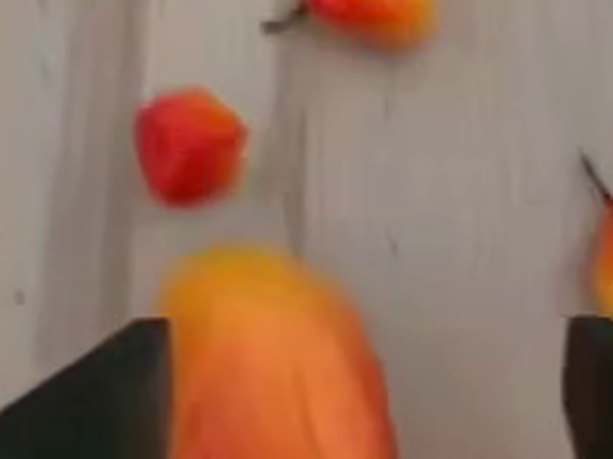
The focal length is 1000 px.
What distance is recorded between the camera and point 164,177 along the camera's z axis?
0.259 metres

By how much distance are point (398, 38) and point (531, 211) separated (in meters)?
0.060

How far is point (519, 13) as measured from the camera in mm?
287

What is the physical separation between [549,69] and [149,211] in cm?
12.0

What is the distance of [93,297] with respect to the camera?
0.274 meters

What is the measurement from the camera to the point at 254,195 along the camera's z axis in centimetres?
27.9

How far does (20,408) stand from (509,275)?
20.8 cm

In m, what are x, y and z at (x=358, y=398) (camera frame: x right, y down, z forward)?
(0.011, 0.038, 0.225)

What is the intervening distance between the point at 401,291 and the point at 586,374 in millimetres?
172

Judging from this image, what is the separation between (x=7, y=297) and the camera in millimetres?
274

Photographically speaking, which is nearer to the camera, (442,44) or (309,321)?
(309,321)

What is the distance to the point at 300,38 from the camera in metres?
0.286

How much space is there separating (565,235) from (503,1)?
0.070m

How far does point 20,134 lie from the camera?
28.1 centimetres

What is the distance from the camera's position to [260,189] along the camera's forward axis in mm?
279

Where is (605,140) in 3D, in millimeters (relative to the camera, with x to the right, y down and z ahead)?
(83, -25, 281)

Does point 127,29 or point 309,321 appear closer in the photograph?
point 309,321

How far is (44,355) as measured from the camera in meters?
0.271

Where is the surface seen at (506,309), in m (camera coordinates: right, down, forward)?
(0.054, 0.021, 0.273)

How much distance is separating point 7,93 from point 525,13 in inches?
5.94
